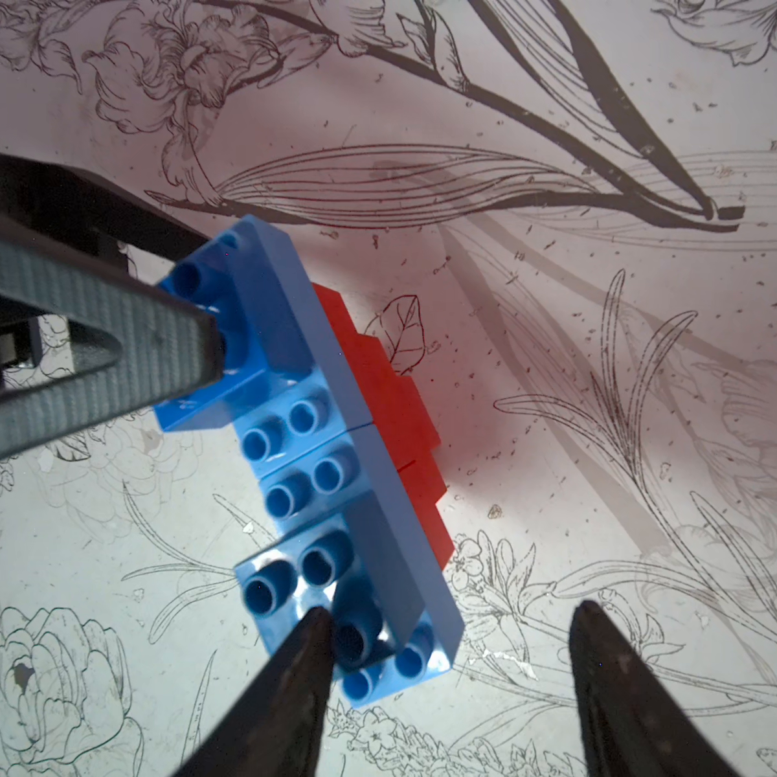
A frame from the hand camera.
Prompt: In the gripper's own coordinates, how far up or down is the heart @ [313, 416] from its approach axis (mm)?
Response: up: 30

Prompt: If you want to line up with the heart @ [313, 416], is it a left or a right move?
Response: left

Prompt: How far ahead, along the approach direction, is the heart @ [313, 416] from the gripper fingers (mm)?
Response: 33

